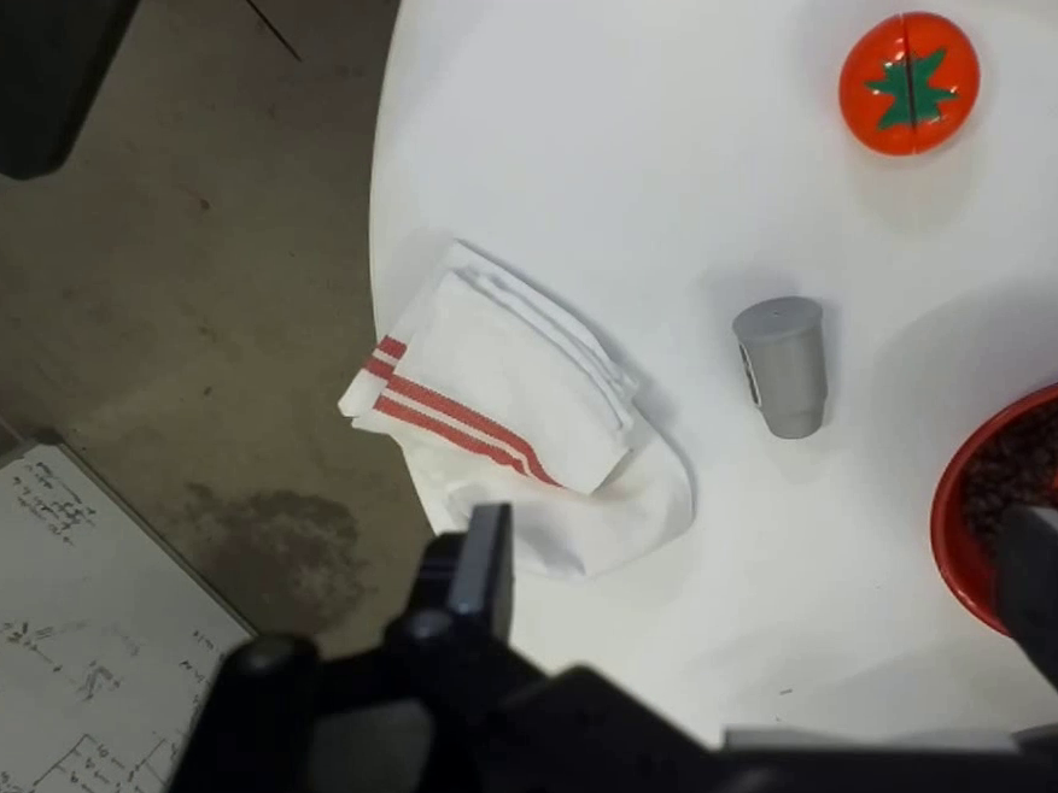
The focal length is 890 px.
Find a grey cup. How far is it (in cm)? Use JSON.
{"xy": [785, 366], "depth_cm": 45.2}
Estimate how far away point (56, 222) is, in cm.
150.8
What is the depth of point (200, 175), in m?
1.40
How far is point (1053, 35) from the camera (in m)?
0.41
